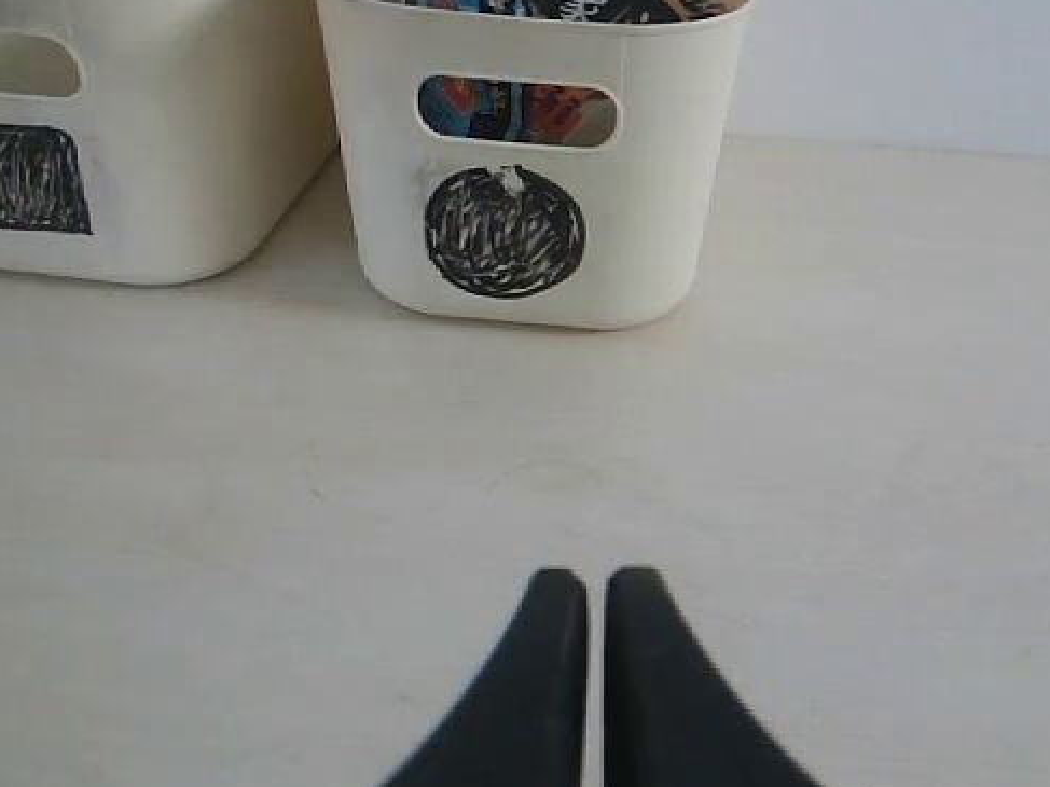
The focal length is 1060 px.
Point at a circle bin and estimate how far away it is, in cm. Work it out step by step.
Location: (619, 203)
Edges: (337, 107), (727, 107)
Span in pixels = 727 - 337 = 390 px
True span: about 15.6 cm
Depth = focal length * true span / span in pixels = 1060 * 15.6 / 390 = 42.4 cm
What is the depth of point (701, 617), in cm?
34.8
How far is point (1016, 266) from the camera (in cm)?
54.8
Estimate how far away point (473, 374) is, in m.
0.447
